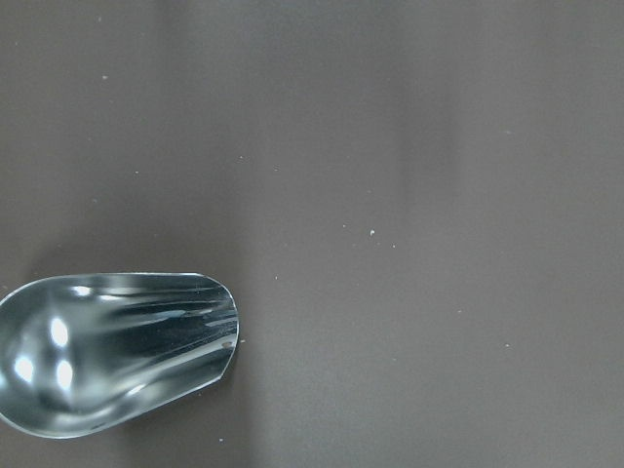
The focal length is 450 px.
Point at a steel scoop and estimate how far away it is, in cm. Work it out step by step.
Location: (108, 352)
Opposite edges: (119, 273), (119, 423)
Apparent size = 423 - 273 = 150 px
Physical size ≈ 9.5 cm
Distance from the camera = focal length * physical size / apparent size = 450 * 9.5 / 150 = 28.5 cm
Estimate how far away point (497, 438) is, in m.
0.314
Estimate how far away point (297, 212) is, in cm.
30.1
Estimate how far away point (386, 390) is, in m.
0.311
